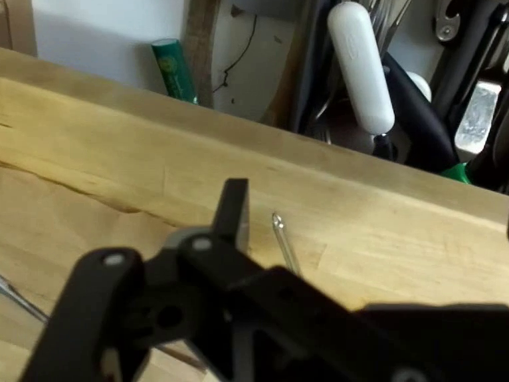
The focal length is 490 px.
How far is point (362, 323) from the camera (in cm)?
8.1
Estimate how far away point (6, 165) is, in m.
0.27
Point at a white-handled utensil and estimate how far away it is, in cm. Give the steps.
Pixel: (361, 70)
Edge pixels: (346, 87), (384, 77)
Apparent size = √((384 − 346)² + (87 − 77)²) = 39 px
Physical size ≈ 2.9 cm
Distance = focal length × physical size / apparent size = 490 × 2.9 / 39 = 36.4 cm
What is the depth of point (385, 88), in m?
0.36
